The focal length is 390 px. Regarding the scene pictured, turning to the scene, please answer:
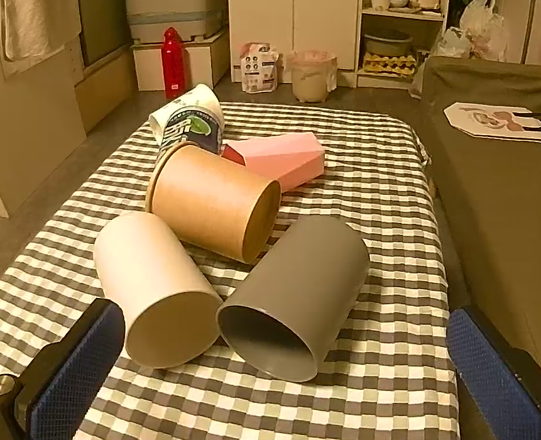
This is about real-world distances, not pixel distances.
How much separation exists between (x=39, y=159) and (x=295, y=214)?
54.42 inches

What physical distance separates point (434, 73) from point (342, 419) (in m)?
1.146

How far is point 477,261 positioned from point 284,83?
1.670 metres

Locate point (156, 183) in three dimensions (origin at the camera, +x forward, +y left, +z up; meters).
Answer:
(0.302, 0.092, 0.029)

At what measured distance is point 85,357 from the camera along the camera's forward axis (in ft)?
0.280

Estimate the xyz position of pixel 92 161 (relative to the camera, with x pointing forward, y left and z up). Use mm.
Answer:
(1495, 752, 235)

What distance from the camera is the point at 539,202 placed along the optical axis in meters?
0.707

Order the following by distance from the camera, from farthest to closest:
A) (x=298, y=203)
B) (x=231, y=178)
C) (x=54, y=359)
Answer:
(x=298, y=203), (x=231, y=178), (x=54, y=359)

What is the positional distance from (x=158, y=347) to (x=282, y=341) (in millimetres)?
86

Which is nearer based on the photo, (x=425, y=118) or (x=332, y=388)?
(x=332, y=388)

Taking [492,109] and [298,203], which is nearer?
[298,203]

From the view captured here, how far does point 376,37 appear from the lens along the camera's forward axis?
1938mm

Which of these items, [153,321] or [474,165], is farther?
[474,165]

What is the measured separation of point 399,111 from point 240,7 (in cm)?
101.6

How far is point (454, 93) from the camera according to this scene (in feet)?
3.573

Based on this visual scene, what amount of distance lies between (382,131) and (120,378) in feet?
1.470

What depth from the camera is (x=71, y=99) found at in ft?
4.931

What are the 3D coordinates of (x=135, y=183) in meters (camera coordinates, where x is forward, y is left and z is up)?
(0.431, 0.157, 0.041)

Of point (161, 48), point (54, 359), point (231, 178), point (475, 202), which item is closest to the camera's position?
point (54, 359)

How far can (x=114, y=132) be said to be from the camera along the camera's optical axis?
5.587 ft

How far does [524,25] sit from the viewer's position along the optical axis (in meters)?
1.401

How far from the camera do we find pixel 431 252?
0.331 m

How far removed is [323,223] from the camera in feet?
0.883
